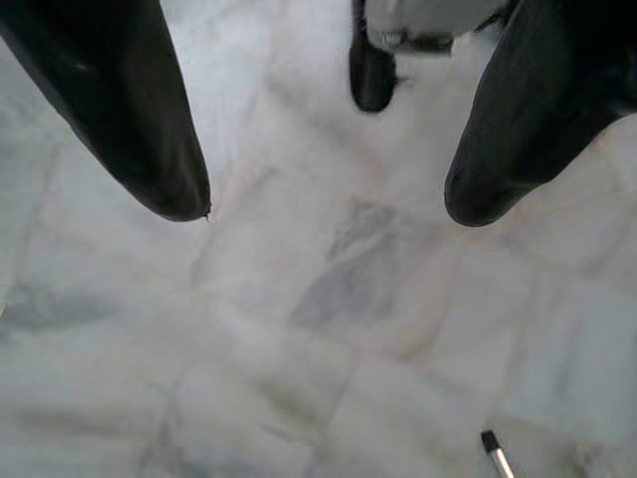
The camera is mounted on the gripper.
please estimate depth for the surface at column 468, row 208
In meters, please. About 0.096 meters.
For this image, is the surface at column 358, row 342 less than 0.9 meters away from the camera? yes
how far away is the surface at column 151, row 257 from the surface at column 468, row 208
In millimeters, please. Looks like 611 millimeters.
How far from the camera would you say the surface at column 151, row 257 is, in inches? 24.6 inches from the camera.
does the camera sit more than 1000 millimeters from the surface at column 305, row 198 no
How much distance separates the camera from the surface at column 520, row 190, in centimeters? 8.1 centimeters.
